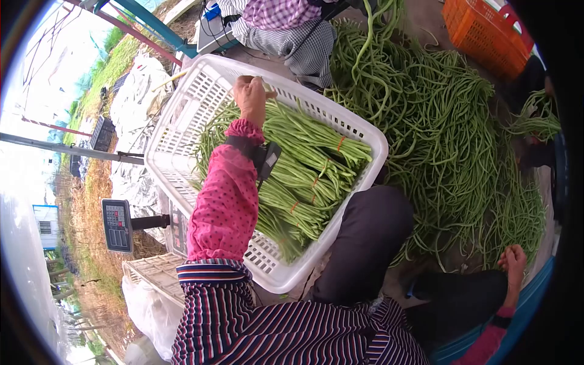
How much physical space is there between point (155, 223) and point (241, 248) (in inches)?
29.37

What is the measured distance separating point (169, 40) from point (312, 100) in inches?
40.63

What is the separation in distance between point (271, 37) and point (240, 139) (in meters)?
0.326

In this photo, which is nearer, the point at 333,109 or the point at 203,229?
the point at 203,229

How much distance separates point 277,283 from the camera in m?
0.389

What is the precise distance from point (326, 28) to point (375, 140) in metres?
0.275

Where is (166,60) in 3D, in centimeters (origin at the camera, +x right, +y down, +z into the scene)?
(-144.8, -148.0, 168.5)

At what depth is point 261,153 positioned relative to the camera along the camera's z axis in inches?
12.32

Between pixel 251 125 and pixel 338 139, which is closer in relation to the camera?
pixel 251 125

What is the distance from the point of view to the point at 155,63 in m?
1.671

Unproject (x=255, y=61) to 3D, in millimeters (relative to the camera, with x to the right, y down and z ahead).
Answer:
(-122, -564, 776)

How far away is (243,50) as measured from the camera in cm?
77.1

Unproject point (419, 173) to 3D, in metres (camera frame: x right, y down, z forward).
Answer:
(0.475, -0.017, 0.515)

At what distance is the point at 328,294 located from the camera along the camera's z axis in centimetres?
32.4

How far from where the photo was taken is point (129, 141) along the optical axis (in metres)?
1.492

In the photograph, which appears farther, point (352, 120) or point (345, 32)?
point (345, 32)

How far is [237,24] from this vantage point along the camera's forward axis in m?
0.465

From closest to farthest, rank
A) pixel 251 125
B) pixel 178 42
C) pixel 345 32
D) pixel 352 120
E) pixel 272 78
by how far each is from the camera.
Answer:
pixel 251 125
pixel 352 120
pixel 272 78
pixel 345 32
pixel 178 42

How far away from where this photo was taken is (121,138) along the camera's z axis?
4.940 ft

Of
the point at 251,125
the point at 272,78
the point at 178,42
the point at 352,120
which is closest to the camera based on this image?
the point at 251,125

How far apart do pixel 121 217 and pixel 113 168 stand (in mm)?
1483

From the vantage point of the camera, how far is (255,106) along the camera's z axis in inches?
12.33

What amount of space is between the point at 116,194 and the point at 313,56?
2174 millimetres
